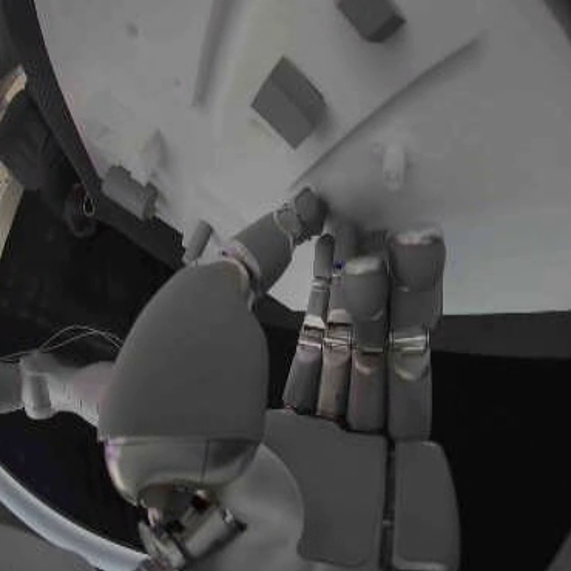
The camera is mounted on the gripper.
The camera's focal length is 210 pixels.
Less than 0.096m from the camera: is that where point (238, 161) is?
no
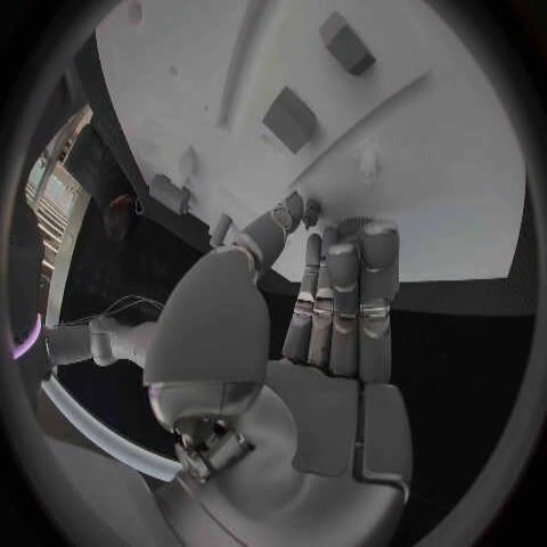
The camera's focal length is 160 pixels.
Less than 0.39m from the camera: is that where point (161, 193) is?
yes
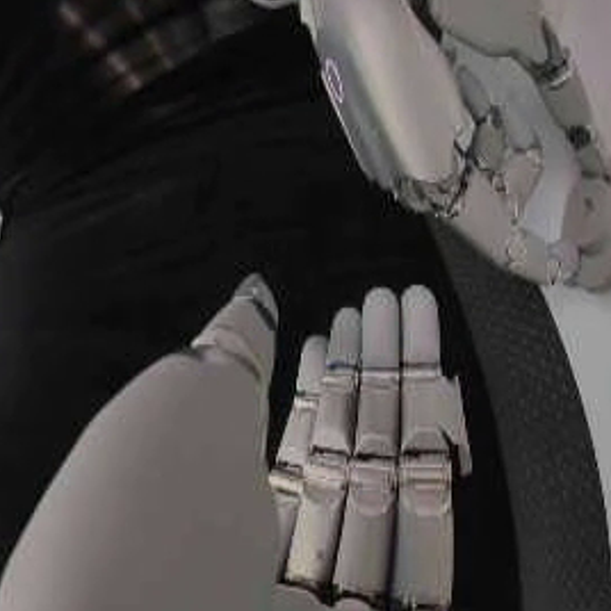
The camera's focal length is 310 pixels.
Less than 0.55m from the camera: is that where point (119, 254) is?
no
